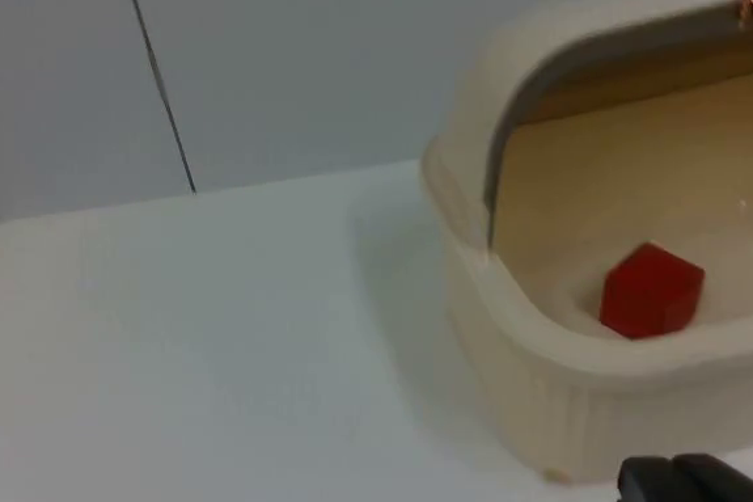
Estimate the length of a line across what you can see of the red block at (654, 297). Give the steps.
Actual span ≈ 7.0 cm
Endpoints: (607, 274), (693, 317)
Span in pixels = √((693 - 607)² + (317 - 274)²) = 96 px
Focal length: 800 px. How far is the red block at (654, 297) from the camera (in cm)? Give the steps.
Distance = focal length × actual span / span in pixels = 800 × 7.0 / 96 = 58.3 cm
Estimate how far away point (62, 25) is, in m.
0.641
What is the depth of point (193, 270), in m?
0.688
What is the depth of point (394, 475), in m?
0.527
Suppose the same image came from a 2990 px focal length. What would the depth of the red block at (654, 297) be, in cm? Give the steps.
Distance = focal length × actual span / span in pixels = 2990 × 7.0 / 96 = 218.0 cm
